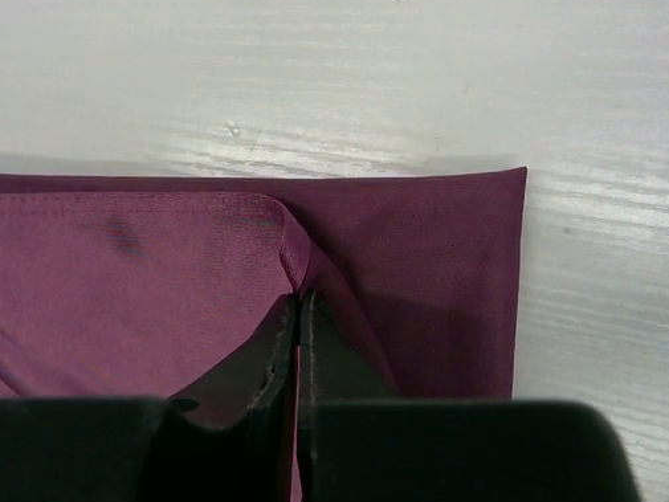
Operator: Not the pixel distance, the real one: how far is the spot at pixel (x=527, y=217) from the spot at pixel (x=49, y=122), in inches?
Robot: 6.8 in
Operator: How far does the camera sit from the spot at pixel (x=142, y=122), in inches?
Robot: 7.2 in
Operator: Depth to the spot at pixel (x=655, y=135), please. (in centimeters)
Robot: 14.5 cm
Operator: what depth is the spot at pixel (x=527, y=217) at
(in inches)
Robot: 6.1 in
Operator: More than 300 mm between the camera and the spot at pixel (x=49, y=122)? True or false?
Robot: false
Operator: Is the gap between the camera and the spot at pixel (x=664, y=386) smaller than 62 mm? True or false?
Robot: false
